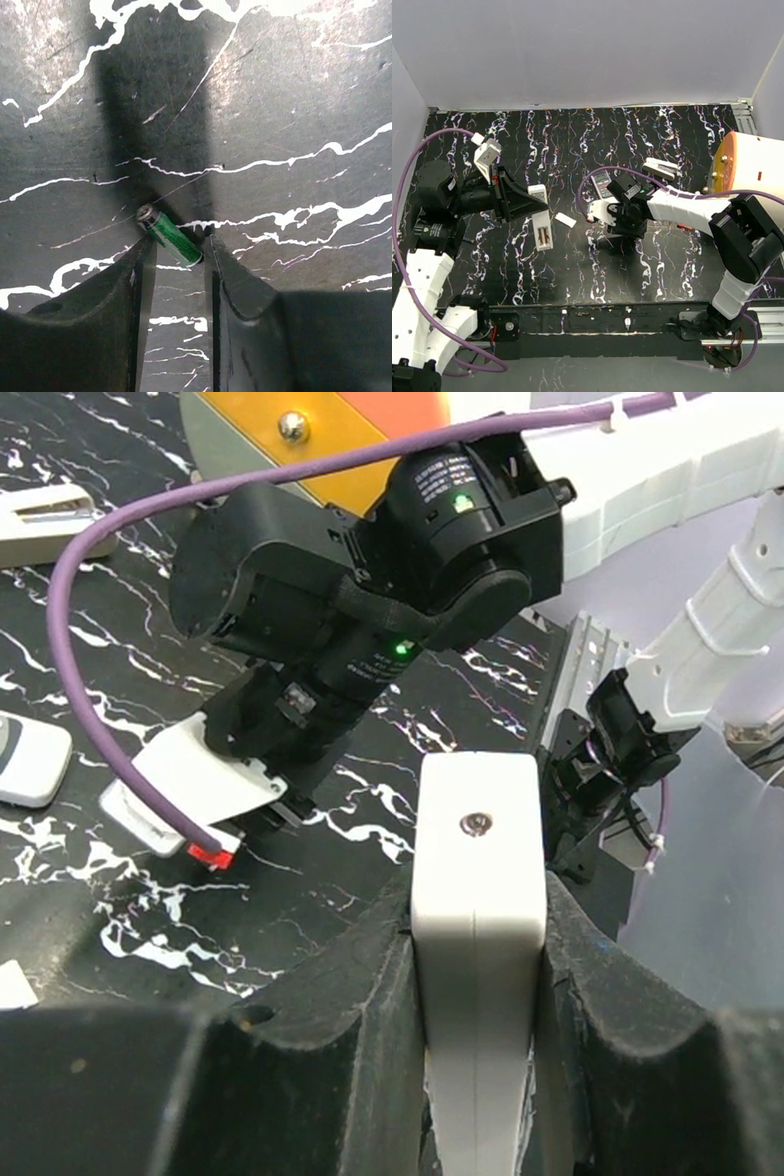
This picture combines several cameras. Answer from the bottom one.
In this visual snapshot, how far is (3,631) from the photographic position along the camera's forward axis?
506 millimetres

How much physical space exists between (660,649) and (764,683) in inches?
16.16

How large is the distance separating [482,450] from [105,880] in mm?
319

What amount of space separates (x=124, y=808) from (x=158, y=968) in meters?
0.124

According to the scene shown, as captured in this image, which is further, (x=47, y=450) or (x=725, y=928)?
(x=725, y=928)

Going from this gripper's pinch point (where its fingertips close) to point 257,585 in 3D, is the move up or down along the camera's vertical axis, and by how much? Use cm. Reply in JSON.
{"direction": "up", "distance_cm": 9.8}

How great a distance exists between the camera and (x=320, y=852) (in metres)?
0.514

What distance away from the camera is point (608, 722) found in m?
0.569

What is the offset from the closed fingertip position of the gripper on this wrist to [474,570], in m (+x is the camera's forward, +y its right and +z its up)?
(0.154, 0.017, 0.110)

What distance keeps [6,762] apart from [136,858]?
0.090 m

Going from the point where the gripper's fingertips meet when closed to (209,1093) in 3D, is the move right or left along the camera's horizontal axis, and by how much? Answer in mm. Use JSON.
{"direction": "left", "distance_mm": 28}

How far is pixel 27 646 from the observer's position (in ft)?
1.663

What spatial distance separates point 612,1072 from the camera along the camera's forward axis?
0.184 ft

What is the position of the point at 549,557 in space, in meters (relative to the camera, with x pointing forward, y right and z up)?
(0.313, 0.072, 0.102)

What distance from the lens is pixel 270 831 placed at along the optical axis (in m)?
0.413

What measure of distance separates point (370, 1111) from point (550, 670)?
73.5cm

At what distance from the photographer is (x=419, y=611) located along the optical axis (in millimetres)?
321

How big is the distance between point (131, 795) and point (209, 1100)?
31.6cm

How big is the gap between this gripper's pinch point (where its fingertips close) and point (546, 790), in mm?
511

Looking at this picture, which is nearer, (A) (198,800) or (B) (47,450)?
(A) (198,800)

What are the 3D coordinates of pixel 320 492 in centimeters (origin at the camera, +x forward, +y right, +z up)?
(56.0, -5.3, 22.6)

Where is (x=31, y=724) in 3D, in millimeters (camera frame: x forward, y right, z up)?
(459, -215, 36)

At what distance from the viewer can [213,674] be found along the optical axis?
560 mm

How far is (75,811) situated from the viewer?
0.458m

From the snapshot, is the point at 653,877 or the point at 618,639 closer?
the point at 653,877

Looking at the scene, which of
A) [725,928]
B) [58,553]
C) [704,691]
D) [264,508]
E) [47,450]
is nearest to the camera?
[264,508]

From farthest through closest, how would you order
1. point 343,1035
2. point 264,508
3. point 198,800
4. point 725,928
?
point 725,928 → point 198,800 → point 264,508 → point 343,1035
